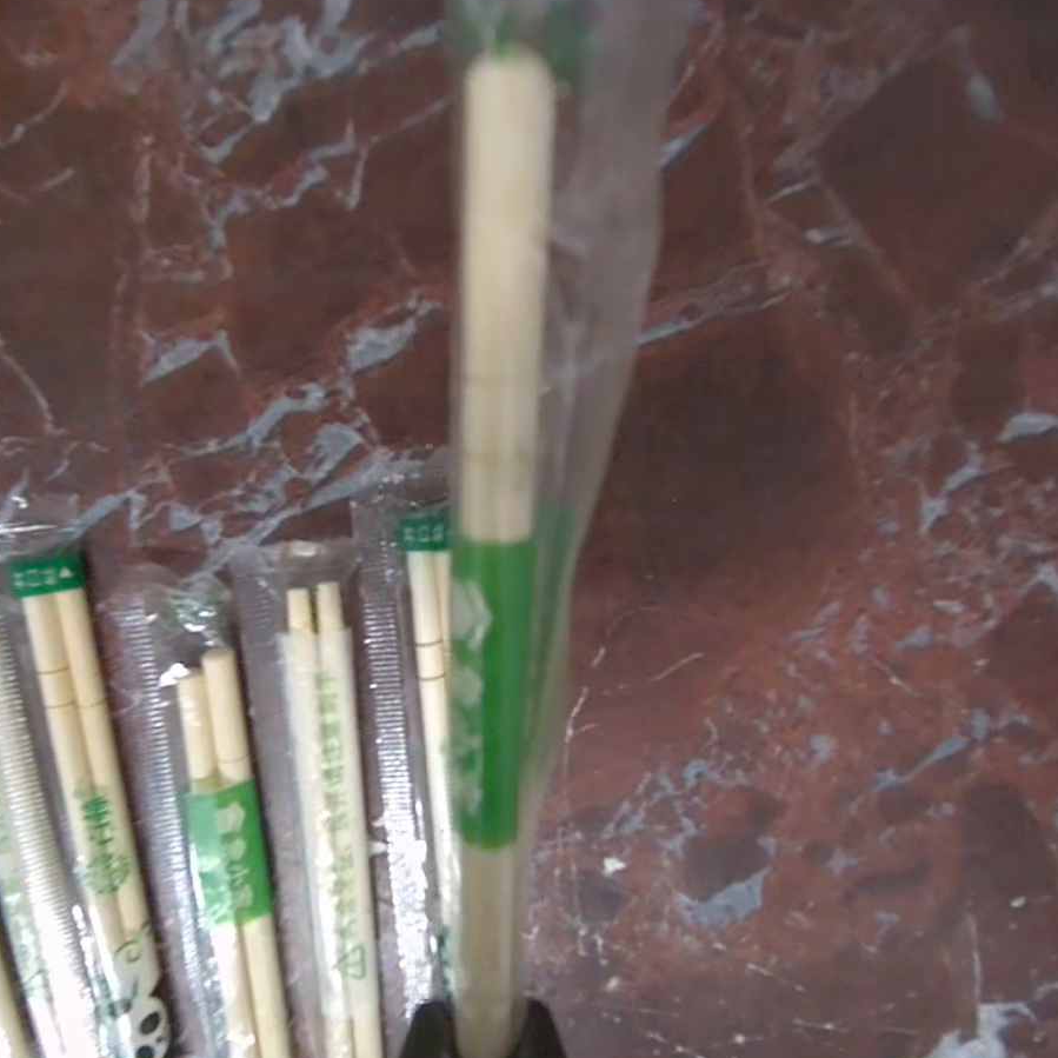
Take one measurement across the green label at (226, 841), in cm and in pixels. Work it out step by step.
Real size ≈ 2.6 cm
Endpoints: (218, 789), (240, 924)
Size in pixels = √((240 − 218)² + (924 − 789)²) = 137 px
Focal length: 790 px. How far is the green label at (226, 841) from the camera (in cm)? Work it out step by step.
Depth = focal length × real size / size in pixels = 790 × 2.6 / 137 = 15.0 cm
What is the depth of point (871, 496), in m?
0.15
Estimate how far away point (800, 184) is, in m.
0.14
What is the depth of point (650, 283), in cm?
13.8
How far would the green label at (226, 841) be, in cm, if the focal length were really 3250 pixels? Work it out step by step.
Depth = focal length × real size / size in pixels = 3250 × 2.6 / 137 = 61.7 cm
